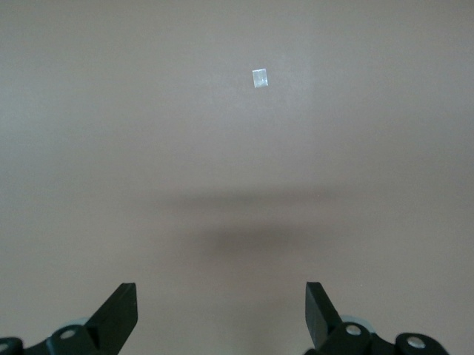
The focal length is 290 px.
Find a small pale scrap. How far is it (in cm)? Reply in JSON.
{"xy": [260, 78], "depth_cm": 50.1}
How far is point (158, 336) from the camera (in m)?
0.602
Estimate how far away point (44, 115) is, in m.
0.537
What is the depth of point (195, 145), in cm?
52.8
